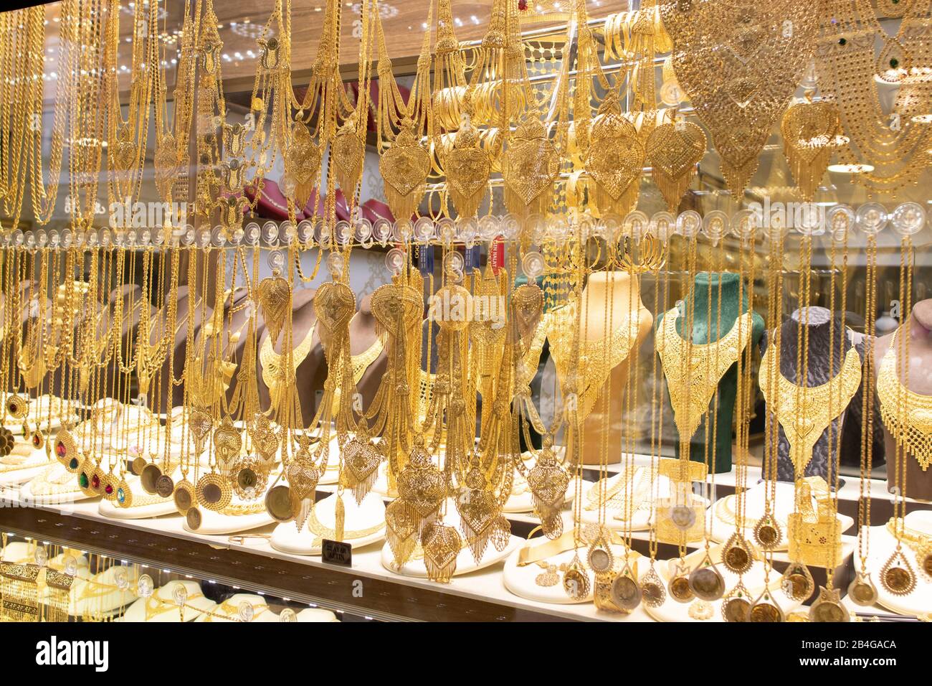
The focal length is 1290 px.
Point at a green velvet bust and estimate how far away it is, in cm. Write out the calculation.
Location: (711, 333)
Opposite edges: (717, 273), (717, 471)
Apparent size = 471 - 273 = 198 px
Actual size ≈ 28.2 cm
Depth = focal length · actual size / apparent size = 1290 · 28.2 / 198 = 183.7 cm
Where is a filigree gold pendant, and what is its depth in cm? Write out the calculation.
Location: (614, 158)
Opposite edges: (609, 90), (619, 214)
Apparent size = √((619 - 609)² + (214 - 90)²) = 124 px
Actual size ≈ 16.7 cm
Depth = focal length · actual size / apparent size = 1290 · 16.7 / 124 = 173.7 cm
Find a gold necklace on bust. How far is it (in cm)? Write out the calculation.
Location: (808, 404)
Opposite edges: (786, 435), (852, 346)
Apparent size = √((852 - 786)² + (435 - 346)²) = 111 px
Actual size ≈ 15.0 cm
Depth = focal length · actual size / apparent size = 1290 · 15.0 / 111 = 174.3 cm
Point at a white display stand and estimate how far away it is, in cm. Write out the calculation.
Location: (730, 583)
Opposite edges: (646, 605), (780, 585)
Apparent size = √((780 - 646)² + (605 - 585)²) = 135 px
Actual size ≈ 17.9 cm
Depth = focal length · actual size / apparent size = 1290 · 17.9 / 135 = 171.0 cm
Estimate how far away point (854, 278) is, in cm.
168.3
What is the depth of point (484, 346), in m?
1.880
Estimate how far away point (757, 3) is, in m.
1.653
